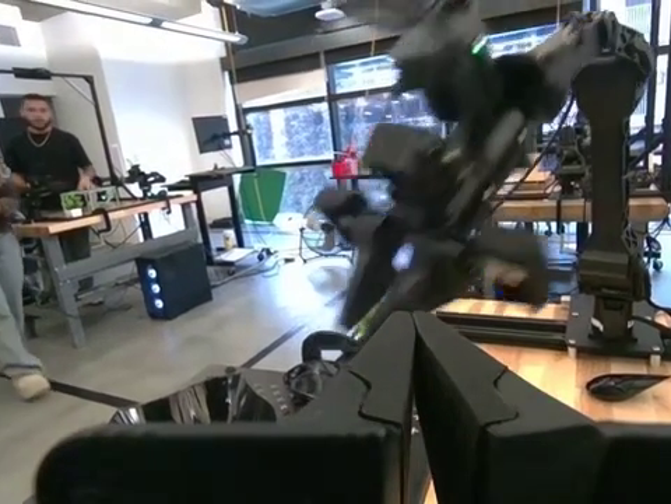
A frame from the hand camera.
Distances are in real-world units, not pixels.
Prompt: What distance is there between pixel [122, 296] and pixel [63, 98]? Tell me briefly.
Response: That's roughly 194 centimeters.

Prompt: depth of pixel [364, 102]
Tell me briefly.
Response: 508 centimeters, roughly.

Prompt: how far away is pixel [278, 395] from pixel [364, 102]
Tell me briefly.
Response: About 505 centimeters, straight-line.

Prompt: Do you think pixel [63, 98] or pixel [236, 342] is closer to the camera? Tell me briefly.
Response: The closer one is pixel [236, 342].

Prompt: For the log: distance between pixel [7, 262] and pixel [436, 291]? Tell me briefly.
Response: Looks like 292 centimeters.

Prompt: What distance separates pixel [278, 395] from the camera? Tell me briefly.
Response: Looks like 36 centimeters.

